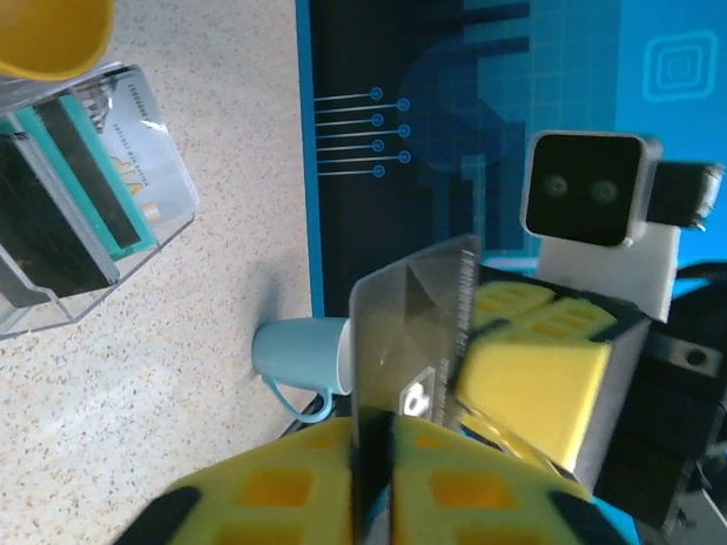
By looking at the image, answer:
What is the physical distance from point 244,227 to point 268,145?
0.113 m

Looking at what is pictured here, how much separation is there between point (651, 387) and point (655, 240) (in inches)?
2.02

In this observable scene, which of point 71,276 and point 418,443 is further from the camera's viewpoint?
point 71,276

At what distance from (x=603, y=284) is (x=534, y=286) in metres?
0.030

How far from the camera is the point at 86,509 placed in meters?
0.301

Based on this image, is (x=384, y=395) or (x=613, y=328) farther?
(x=613, y=328)

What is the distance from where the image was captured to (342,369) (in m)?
0.475

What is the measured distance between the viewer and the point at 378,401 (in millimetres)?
83

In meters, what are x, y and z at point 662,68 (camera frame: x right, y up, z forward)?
(0.366, 0.249, 0.551)

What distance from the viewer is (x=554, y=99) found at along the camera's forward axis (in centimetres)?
60.0

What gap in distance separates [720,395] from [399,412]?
0.409 ft

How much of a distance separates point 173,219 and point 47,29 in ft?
0.382

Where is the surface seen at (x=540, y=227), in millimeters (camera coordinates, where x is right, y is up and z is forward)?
(71, 18, 183)

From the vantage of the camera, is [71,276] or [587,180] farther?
[71,276]

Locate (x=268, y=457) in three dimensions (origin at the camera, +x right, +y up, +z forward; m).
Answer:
(-0.015, -0.029, 0.071)

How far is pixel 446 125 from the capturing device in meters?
0.645

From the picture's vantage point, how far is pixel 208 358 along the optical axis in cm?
42.9

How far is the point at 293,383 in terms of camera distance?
49.6cm

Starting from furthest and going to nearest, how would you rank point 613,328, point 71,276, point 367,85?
point 367,85, point 71,276, point 613,328

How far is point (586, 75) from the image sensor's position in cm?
58.5

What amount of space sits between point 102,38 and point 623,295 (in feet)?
0.911

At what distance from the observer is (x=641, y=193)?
15.7 centimetres

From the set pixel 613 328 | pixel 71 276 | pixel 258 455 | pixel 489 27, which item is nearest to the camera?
pixel 258 455
